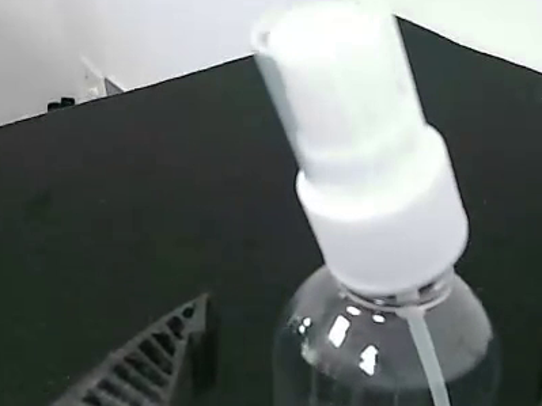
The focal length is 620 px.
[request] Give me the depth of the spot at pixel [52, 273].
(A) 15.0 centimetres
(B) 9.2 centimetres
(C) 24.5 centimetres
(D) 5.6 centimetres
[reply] C
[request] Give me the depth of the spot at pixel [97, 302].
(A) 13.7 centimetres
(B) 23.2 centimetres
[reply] B
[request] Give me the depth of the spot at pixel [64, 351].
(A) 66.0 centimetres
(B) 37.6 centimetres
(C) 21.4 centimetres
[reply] C
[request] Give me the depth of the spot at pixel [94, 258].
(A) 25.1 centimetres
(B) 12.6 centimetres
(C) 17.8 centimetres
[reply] A
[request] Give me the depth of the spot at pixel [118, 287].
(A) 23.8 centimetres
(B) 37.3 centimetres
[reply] A
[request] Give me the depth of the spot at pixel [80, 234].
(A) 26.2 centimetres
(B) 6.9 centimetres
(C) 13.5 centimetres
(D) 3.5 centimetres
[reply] A
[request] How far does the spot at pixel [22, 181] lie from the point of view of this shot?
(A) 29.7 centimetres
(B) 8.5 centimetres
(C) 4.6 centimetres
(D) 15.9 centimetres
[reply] A
